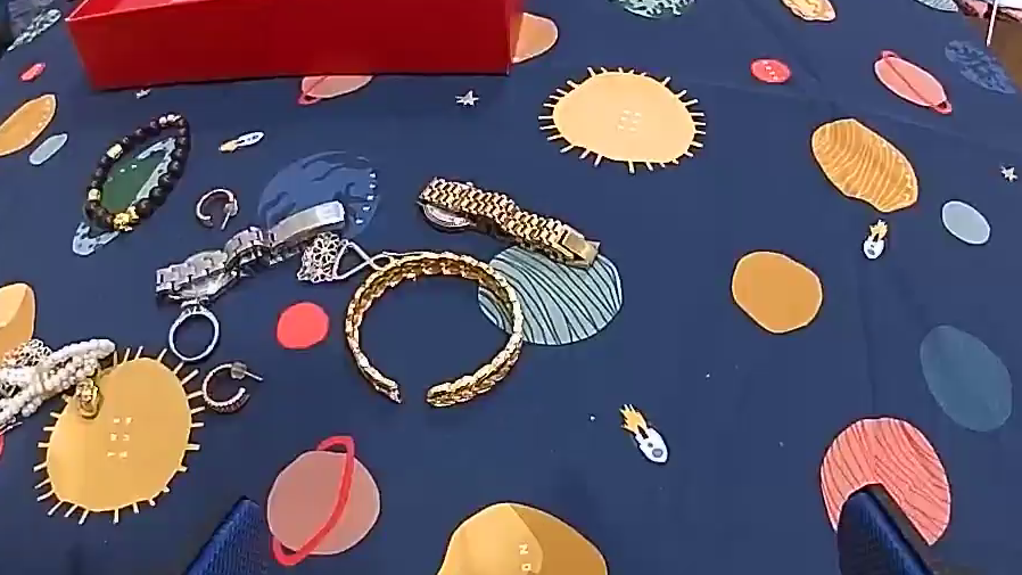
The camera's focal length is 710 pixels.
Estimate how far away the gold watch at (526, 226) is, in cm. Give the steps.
Physical size ≈ 7.1 cm
Edge pixels: (419, 193), (598, 249)
Size in pixels = √((598 − 419)² + (249 − 193)²) = 188 px
Distance from the camera = focal length × physical size / size in pixels = 710 × 7.1 / 188 = 26.8 cm
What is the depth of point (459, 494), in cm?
20.0
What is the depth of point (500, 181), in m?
0.274
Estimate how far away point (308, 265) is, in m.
0.247
